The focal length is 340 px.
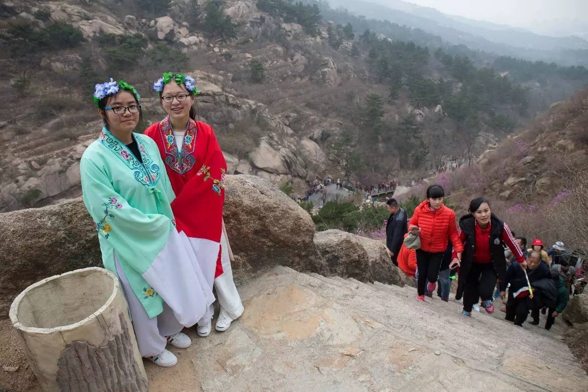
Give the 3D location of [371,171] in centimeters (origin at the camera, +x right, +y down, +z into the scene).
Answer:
(657, -209, 2866)

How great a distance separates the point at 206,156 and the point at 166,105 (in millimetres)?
355

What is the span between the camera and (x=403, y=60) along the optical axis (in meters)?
42.3

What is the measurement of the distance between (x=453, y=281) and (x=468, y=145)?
1159 inches

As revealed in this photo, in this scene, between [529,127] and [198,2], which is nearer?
[529,127]

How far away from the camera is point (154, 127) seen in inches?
79.7

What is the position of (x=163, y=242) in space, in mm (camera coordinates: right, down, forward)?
(-653, 233, 1701)

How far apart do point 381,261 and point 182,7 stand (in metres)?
39.8

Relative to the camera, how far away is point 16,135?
18891mm

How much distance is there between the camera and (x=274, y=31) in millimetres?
40406

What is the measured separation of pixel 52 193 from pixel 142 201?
61.2 feet

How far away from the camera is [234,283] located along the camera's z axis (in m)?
2.65

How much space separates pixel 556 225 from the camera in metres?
6.44

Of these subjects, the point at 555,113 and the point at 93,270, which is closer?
the point at 93,270

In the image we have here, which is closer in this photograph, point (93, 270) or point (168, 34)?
point (93, 270)

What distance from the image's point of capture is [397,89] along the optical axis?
122 ft

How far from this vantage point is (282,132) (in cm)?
2698

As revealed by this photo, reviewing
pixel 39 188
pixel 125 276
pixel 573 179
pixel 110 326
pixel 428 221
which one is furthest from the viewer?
pixel 39 188

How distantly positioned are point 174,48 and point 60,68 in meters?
9.97

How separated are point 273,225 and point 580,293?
413 cm

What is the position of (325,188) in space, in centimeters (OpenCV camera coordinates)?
(212, -49, 2286)

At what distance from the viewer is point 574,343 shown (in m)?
3.09

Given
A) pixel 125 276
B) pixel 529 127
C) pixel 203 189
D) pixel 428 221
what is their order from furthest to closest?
pixel 529 127 > pixel 428 221 > pixel 203 189 > pixel 125 276
